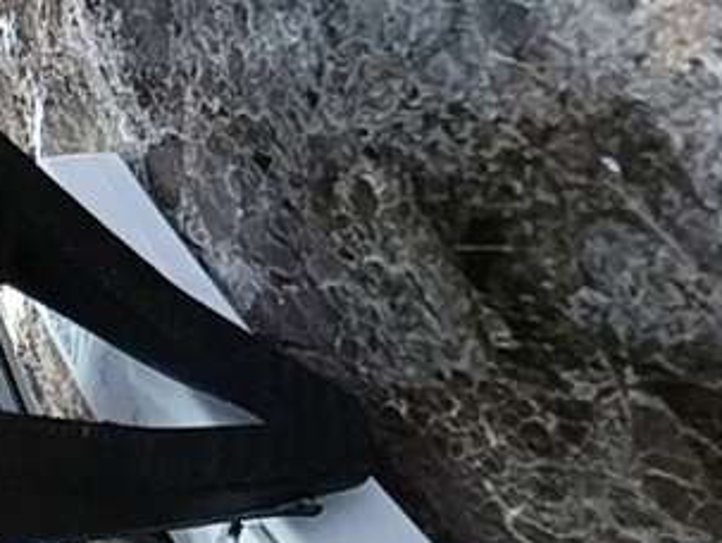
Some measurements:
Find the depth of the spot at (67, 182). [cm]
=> 17.3
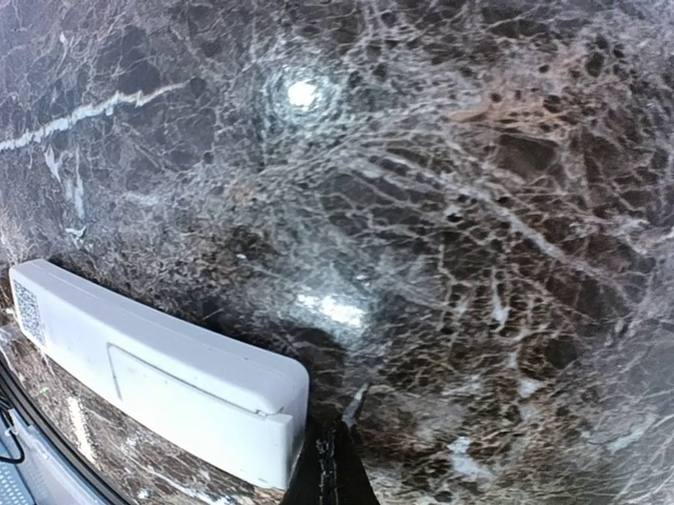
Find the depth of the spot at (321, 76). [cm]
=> 7.5
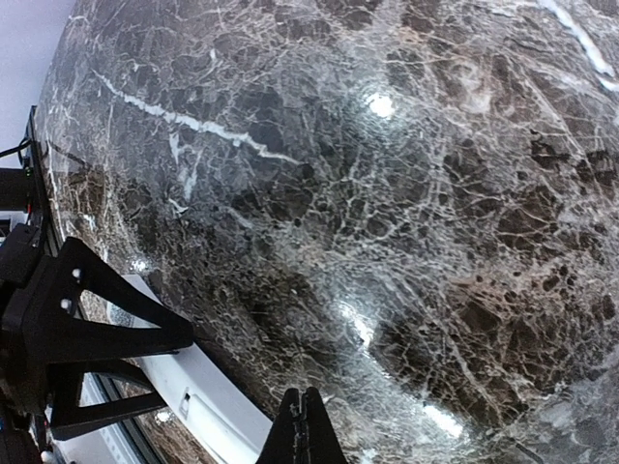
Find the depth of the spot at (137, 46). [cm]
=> 21.0
